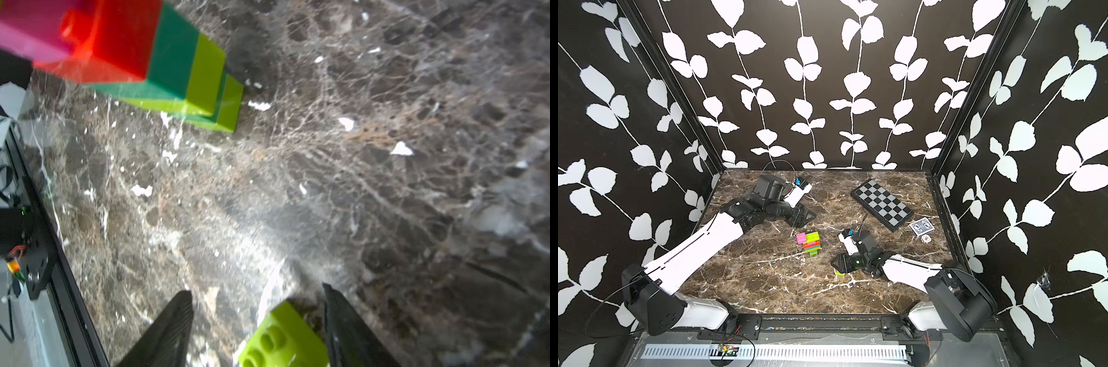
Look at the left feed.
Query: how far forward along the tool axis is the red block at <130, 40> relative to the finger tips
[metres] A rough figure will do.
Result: 0.03 metres
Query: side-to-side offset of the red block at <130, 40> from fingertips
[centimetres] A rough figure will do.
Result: 5 centimetres left
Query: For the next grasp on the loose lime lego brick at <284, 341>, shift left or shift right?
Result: Right
